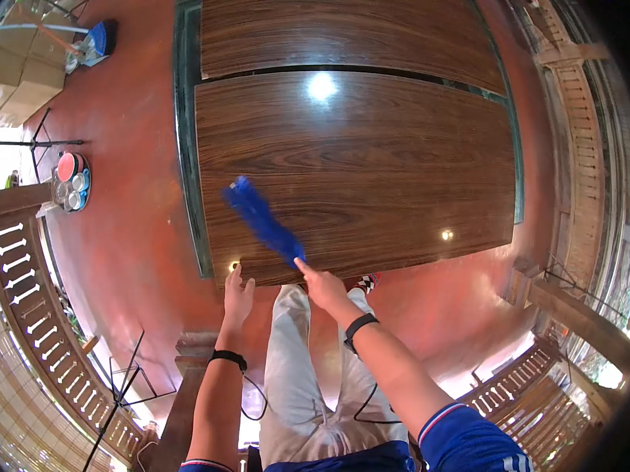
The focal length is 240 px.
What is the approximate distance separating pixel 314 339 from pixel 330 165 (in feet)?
3.05

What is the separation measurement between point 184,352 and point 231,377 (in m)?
0.82

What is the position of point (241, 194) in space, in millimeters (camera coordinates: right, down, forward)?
(-184, -105, 582)

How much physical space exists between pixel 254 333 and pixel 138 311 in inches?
26.15

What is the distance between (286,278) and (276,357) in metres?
0.24

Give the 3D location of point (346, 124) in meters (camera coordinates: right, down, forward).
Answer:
(0.089, -0.297, 0.596)

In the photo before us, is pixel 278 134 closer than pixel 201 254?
Yes

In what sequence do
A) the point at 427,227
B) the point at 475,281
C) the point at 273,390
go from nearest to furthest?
1. the point at 273,390
2. the point at 427,227
3. the point at 475,281

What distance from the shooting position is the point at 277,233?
614 millimetres

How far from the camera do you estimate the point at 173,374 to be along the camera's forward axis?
3.759 feet

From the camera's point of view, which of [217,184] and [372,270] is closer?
[217,184]

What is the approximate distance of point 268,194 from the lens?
23.41 inches

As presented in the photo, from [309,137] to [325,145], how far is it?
0.153 feet

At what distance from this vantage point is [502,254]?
1335mm

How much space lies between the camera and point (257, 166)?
575mm

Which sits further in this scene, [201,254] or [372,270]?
[201,254]

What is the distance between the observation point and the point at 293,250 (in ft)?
2.07

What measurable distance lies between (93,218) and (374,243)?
1327 millimetres

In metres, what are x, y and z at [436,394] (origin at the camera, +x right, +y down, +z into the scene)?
(0.182, 0.224, 0.258)

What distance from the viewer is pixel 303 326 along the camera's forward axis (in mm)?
844

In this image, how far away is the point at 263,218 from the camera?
1.974 ft

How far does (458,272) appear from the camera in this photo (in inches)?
47.58

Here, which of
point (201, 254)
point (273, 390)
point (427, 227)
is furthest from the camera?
point (201, 254)
